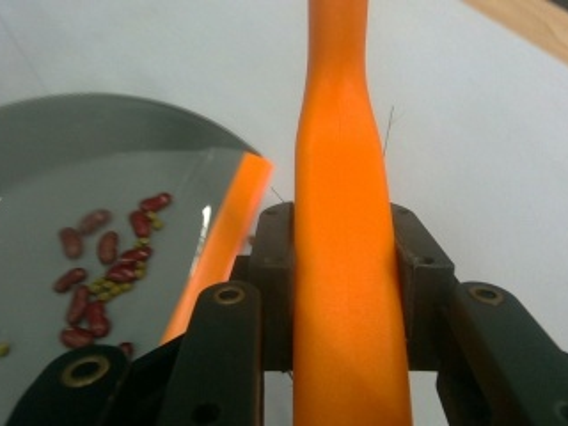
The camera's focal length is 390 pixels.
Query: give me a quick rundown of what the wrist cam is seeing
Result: A dark gripper is holding a bright orange handle-like object in the middle of the view. On the left is a grey round dish with red beans and smaller green ones in it, and a flat orange-edged piece reaches over it. The surface underneath is pale, with a bit of wood-coloured area at the top right.
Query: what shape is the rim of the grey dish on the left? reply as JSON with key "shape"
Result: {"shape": "round"}
Query: is the point at x=565, y=400 nearer to camera compared to the point at x=515, y=174
Answer yes or no.
Result: yes
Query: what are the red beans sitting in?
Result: the grey round dish
Query: Taking 10 inches as the threshold, is the beans at x=109, y=245 beyond it from the camera? Answer yes or no.
Result: no
Query: Say the depth of the point at x=110, y=171. A rough figure will do. Answer in a sentence.
Result: Looking through the camera, the point at x=110, y=171 is about 8 inches away.
Query: Taking the point at x=393, y=217 as the reference, how far behind it is the pan at x=20, y=231 in depth? A rough figure will do. Answer in a sentence.
Result: The additional distance from the camera to the pan at x=20, y=231, beyond the point at x=393, y=217, is 4 inches.
